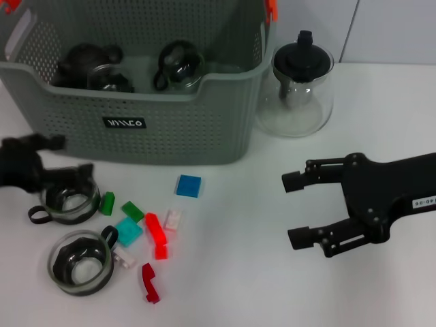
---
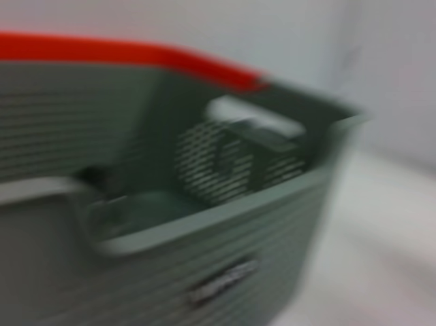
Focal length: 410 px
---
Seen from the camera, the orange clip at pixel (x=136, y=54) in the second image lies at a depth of 17 inches.
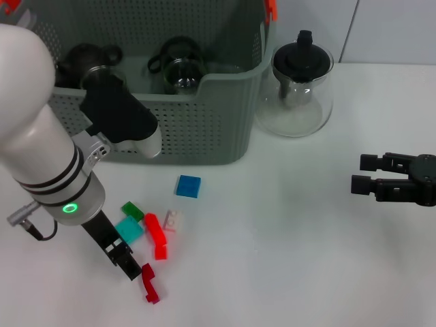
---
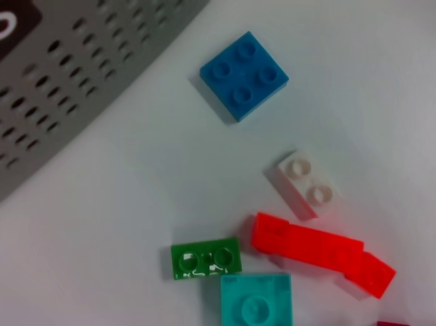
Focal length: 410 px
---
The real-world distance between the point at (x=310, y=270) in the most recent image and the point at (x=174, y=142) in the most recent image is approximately 4 inches.
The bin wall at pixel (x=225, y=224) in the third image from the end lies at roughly 9 inches from the camera.
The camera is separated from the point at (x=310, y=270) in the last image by 8 inches.
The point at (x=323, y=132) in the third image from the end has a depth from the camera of 16 inches.
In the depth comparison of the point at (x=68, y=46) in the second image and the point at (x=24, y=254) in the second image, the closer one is the point at (x=24, y=254) in the second image.
